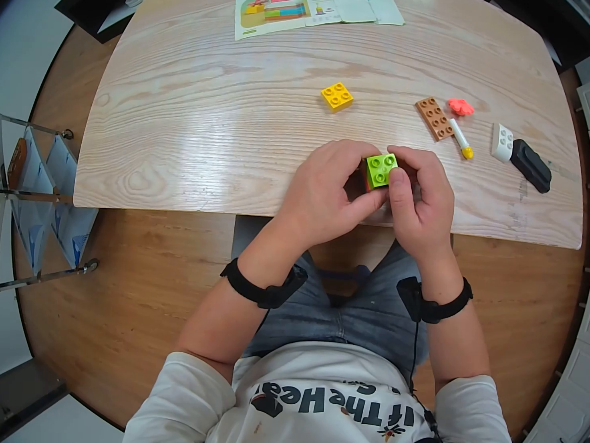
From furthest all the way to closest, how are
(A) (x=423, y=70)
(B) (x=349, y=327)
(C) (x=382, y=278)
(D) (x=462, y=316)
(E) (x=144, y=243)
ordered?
(E) (x=144, y=243) → (C) (x=382, y=278) → (B) (x=349, y=327) → (A) (x=423, y=70) → (D) (x=462, y=316)

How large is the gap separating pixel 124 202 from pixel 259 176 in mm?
242

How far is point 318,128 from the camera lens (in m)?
0.31

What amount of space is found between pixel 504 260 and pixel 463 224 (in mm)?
1088

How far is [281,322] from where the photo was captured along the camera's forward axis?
1.421 ft

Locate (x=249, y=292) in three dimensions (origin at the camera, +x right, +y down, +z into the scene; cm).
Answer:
(-5.5, 8.3, 28.1)

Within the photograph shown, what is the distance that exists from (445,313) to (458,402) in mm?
131

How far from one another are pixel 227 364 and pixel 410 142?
399 millimetres

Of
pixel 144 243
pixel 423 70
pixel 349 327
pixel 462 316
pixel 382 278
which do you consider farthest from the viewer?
pixel 144 243

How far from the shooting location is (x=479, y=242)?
962 millimetres

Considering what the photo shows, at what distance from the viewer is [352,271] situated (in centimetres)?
105.8

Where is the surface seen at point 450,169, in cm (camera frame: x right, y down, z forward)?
(21.6, -7.7, 29.2)

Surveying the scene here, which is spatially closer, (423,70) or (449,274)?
(449,274)

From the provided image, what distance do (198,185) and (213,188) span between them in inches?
0.92

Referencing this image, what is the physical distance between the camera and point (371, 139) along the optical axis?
30.3 centimetres

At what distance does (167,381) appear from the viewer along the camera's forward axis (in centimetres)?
21.4

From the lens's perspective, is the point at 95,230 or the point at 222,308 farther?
the point at 95,230

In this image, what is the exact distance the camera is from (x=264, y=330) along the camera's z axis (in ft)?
1.43

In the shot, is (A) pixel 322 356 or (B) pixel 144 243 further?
(B) pixel 144 243

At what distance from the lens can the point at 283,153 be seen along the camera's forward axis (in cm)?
31.6

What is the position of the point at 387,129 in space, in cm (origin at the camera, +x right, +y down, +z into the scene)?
(12.3, -12.6, 30.2)

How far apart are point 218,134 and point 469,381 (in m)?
0.50

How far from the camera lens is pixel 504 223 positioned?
27.9 centimetres
